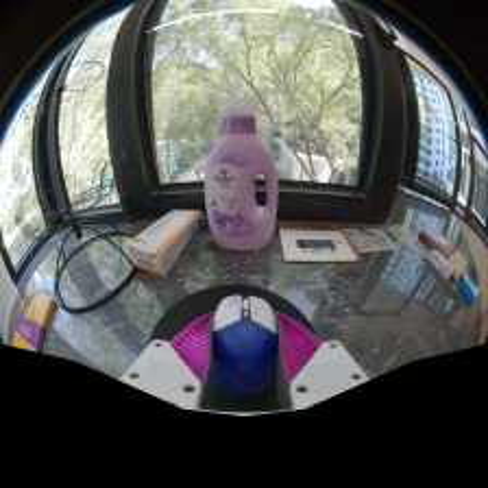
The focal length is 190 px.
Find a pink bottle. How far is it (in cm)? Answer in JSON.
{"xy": [236, 223], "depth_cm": 32.6}
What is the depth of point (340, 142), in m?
0.386
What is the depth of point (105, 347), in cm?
18.2
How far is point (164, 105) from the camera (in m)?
0.342
